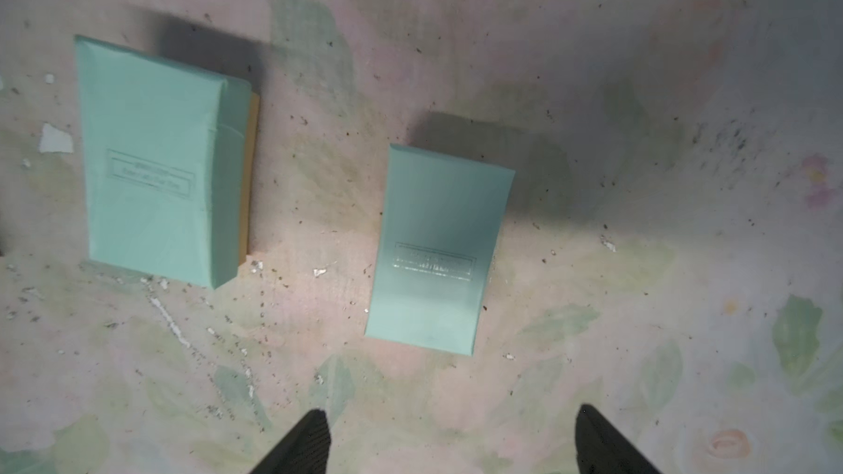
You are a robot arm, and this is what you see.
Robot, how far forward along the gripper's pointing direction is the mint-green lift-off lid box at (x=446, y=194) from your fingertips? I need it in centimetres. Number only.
6.1
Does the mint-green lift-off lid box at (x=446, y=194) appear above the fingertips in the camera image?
yes
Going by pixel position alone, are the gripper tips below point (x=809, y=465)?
no
